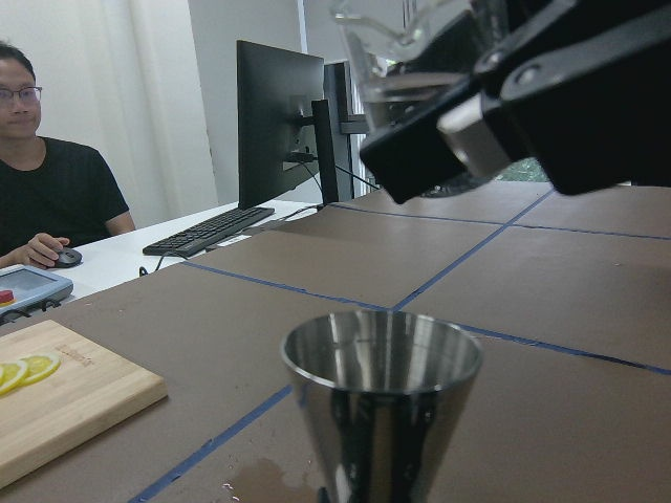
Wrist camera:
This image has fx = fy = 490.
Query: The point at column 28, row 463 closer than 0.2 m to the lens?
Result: No
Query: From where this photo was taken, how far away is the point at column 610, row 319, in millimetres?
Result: 499 mm
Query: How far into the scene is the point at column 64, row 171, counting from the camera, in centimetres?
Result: 146.3 cm
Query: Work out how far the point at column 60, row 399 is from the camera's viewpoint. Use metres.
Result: 0.402 m
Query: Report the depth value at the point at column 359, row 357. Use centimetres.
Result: 14.1 cm
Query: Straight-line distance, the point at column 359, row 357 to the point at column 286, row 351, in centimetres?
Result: 3.1 cm
